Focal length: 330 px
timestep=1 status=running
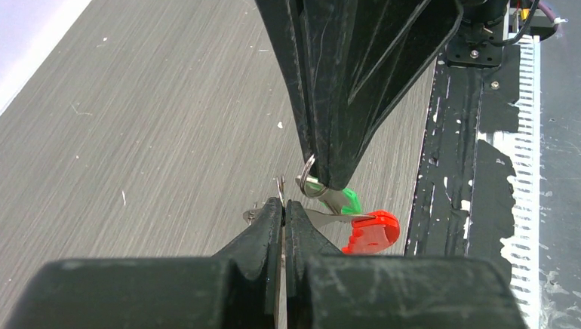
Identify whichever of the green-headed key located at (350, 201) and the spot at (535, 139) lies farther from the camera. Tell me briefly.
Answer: The spot at (535, 139) is the farther one.
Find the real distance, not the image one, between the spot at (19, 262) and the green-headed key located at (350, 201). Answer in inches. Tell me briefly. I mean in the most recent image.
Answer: 19.8 inches
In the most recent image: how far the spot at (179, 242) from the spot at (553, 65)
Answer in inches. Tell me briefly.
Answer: ~21.3 inches
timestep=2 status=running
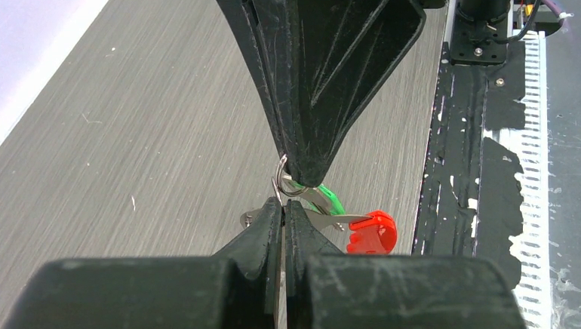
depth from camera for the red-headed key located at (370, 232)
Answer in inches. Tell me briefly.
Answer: 7.3 inches.
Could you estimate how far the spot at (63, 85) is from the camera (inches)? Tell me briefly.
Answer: I'd estimate 24.4 inches.
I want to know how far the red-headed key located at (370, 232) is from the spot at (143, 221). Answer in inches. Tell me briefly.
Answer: Somewhere around 14.2 inches.
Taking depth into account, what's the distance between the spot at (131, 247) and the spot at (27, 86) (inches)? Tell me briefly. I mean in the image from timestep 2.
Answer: Roughly 17.7 inches in a straight line.
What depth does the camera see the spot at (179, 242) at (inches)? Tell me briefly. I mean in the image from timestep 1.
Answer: Approximately 16.1 inches.
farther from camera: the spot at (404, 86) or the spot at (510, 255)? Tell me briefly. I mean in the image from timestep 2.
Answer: The spot at (404, 86) is the more distant one.
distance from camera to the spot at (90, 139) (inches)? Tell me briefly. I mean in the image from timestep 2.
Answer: That's 21.1 inches.
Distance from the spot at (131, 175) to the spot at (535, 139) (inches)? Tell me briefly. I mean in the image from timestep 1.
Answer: Around 20.9 inches, point to point.
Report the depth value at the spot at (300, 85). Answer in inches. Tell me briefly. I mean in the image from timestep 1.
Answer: That's 4.3 inches.
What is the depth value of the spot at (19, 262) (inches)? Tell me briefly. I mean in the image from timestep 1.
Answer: 17.1 inches.
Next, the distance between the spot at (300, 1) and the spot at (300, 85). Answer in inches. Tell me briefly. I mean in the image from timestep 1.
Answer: Close to 1.0 inches.
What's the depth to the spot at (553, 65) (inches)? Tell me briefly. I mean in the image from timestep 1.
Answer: Looks like 17.1 inches.
